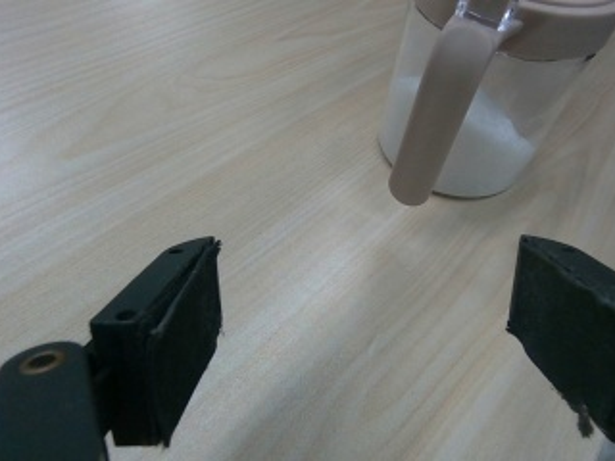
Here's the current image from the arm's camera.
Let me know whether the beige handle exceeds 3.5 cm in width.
No
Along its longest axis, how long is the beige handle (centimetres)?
6.8 cm
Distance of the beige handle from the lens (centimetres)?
12.6 cm
